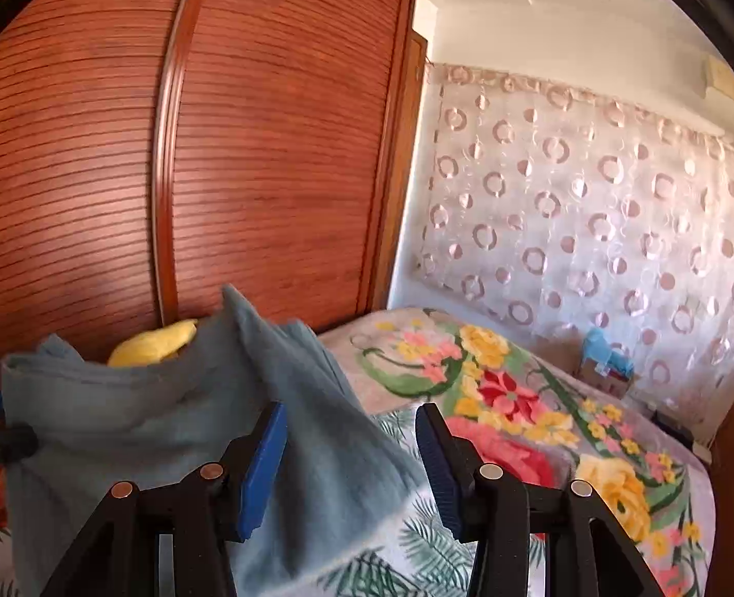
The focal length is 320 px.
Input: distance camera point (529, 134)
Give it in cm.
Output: Approximately 143 cm.
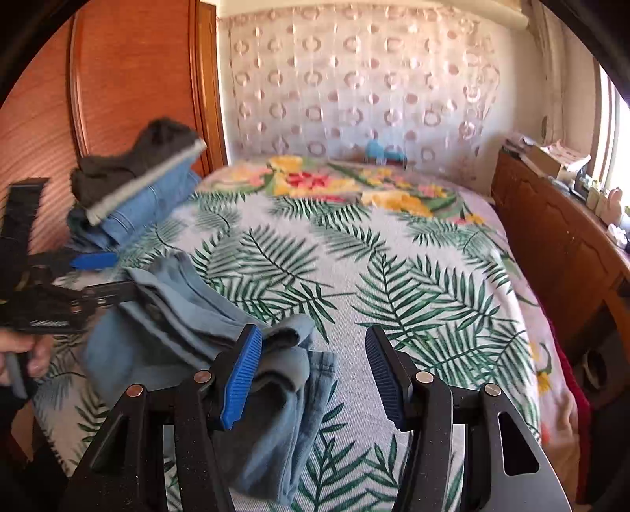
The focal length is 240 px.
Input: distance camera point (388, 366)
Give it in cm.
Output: Approximately 8 cm.
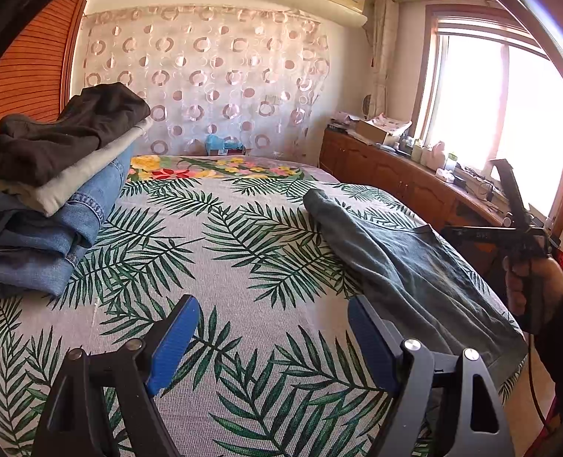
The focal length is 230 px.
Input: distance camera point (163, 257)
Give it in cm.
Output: Approximately 19 cm.
